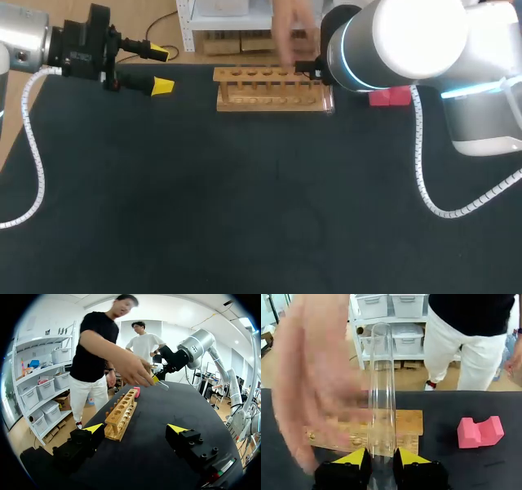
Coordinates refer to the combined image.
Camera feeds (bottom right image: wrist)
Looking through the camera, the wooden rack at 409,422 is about 18.9 centimeters away.
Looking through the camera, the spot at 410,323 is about 152.6 centimeters away.
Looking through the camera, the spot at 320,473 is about 6.5 centimeters away.
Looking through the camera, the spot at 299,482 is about 20.4 centimeters away.
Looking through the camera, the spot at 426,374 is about 153.9 centimeters away.
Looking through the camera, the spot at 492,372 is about 61.3 centimeters away.
